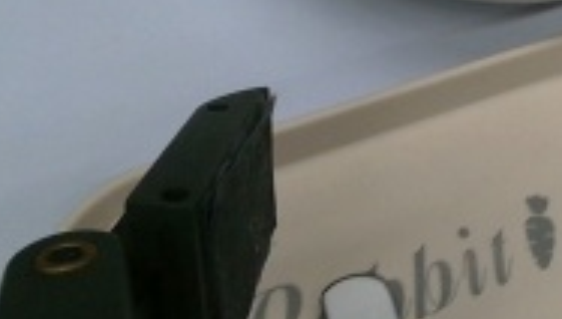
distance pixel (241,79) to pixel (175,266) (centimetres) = 11.5
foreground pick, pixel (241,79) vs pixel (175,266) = pixel (175,266)
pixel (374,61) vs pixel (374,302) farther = pixel (374,61)
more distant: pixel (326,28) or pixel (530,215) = pixel (326,28)
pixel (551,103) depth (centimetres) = 17.9
